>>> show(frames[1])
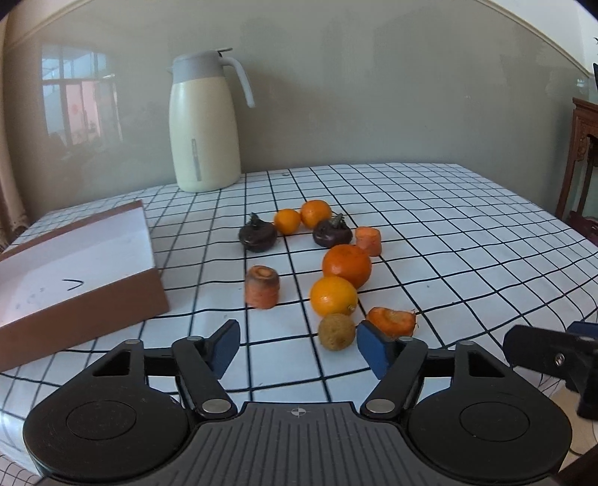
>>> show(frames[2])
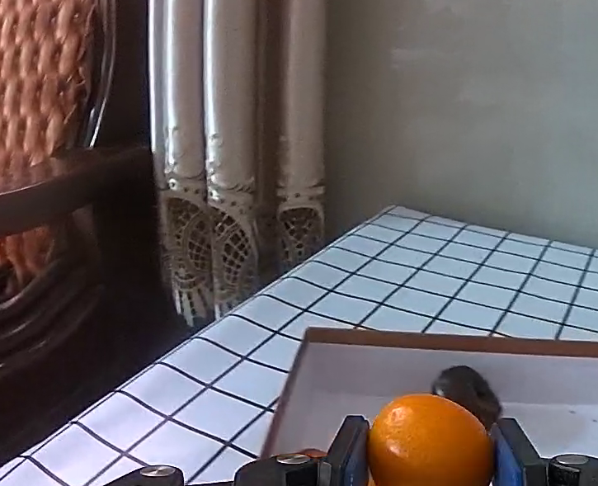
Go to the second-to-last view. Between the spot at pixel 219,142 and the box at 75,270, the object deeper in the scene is the spot at pixel 219,142.
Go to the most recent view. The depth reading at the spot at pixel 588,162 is 59.3cm.
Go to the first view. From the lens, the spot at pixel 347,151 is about 62.0cm away.
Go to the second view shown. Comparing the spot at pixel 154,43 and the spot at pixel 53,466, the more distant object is the spot at pixel 154,43.
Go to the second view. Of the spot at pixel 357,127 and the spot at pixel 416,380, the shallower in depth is the spot at pixel 416,380.
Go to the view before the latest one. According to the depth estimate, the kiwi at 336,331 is 18.2cm from the camera.
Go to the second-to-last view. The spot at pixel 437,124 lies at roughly 61.0cm from the camera.
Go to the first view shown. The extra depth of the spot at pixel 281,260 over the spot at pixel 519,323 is 10.9cm.
